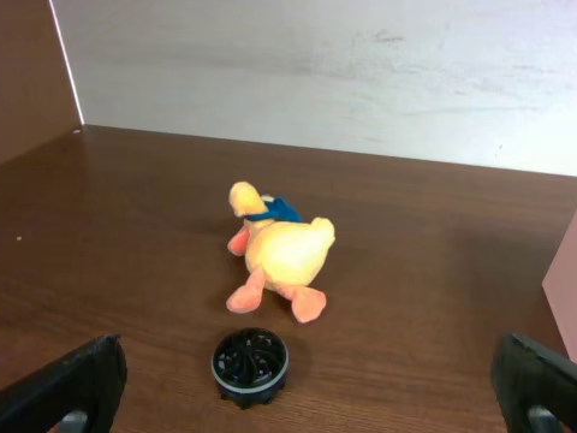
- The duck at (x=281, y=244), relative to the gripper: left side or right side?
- left
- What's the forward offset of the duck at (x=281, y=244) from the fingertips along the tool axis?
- 20.9 cm
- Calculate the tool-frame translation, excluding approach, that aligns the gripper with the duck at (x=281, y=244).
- left 2.4 cm; down 9.0 cm
